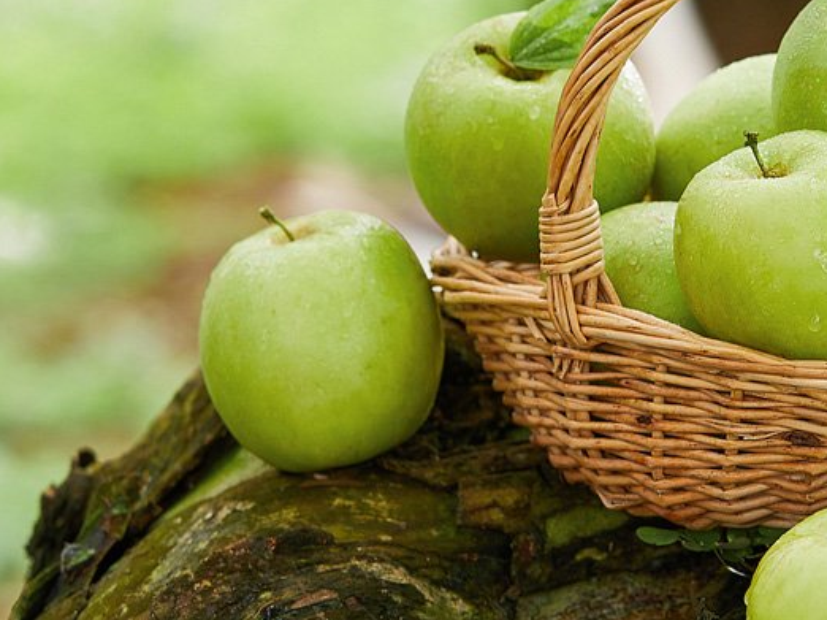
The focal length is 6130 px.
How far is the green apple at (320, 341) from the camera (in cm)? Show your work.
Edge pixels: (320, 212), (320, 472)
Actual span: about 7.8 cm
Span in pixels = 472 - 212 = 260 px
Depth = focal length * actual span / span in pixels = 6130 * 7.8 / 260 = 183.9 cm
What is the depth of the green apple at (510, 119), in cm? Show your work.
Edge pixels: (403, 140), (655, 140)
Actual span: about 7.7 cm
Span in pixels = 655 - 403 = 252 px
Depth = focal length * actual span / span in pixels = 6130 * 7.7 / 252 = 187.3 cm
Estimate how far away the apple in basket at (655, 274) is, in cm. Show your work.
Edge pixels: (648, 201), (671, 323)
Actual span: about 3.8 cm
Span in pixels = sqrt((671 - 648)^2 + (323 - 201)^2) = 124 px
Depth = focal length * actual span / span in pixels = 6130 * 3.8 / 124 = 187.9 cm
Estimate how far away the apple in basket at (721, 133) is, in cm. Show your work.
Edge pixels: (773, 54), (654, 197)
Actual span: about 5.7 cm
Span in pixels = sqrt((773 - 654)^2 + (197 - 54)^2) = 186 px
Depth = focal length * actual span / span in pixels = 6130 * 5.7 / 186 = 187.9 cm
